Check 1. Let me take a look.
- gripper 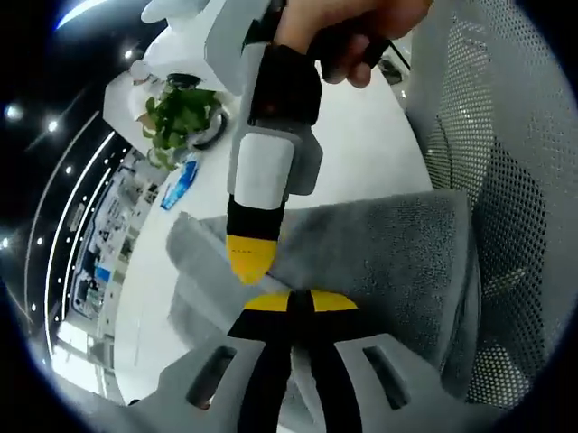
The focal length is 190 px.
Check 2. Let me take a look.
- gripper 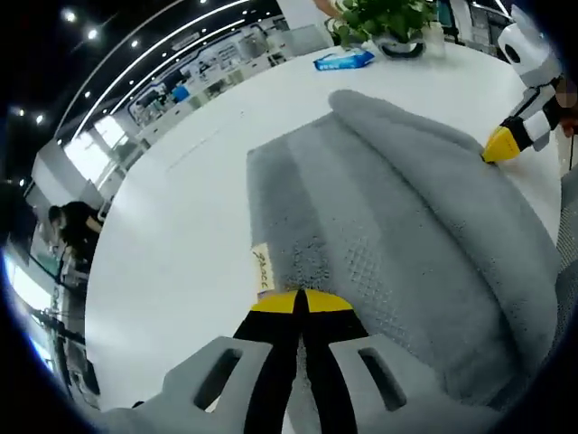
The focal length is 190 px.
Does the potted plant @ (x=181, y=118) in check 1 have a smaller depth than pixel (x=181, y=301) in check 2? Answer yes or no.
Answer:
no
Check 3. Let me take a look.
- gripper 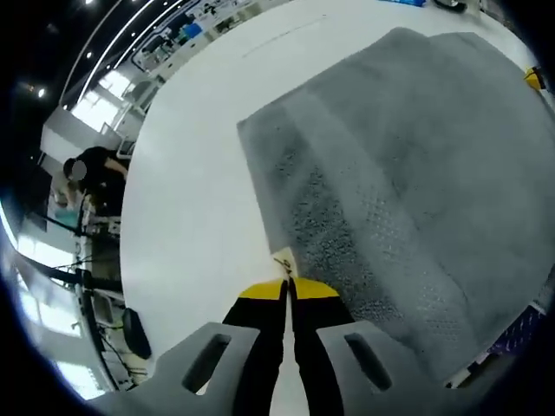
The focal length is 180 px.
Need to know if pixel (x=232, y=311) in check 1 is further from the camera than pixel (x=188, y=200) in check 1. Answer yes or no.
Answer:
no
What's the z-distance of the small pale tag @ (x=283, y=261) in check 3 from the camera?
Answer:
around 133 mm
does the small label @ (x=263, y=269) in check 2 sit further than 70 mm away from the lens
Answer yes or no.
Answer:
yes
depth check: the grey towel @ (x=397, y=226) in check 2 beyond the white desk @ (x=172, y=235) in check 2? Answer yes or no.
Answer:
no
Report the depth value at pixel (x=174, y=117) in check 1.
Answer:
around 433 mm
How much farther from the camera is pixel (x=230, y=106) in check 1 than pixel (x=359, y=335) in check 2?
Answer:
494 mm
